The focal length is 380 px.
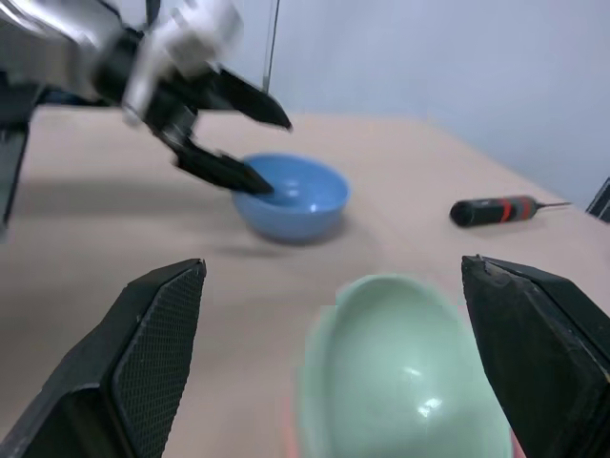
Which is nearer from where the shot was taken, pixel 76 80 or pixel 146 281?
pixel 146 281

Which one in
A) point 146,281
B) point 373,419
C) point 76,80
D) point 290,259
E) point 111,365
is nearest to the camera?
point 111,365

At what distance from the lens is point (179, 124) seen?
0.942 feet

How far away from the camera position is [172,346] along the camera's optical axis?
0.254ft

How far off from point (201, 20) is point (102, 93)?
10.1cm

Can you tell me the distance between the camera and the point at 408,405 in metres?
0.202

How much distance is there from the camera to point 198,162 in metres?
0.304

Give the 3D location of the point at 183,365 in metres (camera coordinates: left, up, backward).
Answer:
(0.026, -0.030, -0.083)

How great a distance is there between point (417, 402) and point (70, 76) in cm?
31.4

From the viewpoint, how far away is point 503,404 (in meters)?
0.078

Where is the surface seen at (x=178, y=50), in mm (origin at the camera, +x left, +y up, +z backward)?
(81, 120, -249)

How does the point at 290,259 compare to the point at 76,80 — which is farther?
the point at 290,259

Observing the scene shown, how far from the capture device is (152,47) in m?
0.252

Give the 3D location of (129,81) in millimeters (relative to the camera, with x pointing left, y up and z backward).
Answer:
(124, 108, -271)

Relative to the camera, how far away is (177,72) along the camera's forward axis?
267mm

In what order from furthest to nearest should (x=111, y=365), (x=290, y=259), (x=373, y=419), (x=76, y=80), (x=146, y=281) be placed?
(x=290, y=259) → (x=76, y=80) → (x=373, y=419) → (x=146, y=281) → (x=111, y=365)

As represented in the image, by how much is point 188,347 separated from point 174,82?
23.6 cm

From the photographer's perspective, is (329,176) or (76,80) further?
(329,176)

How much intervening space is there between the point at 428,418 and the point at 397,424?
0.67 inches

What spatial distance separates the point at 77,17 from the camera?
25.8 cm

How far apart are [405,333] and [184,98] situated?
22.5 centimetres

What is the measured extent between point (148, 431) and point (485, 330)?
0.074m

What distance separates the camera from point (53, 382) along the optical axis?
5.7 cm
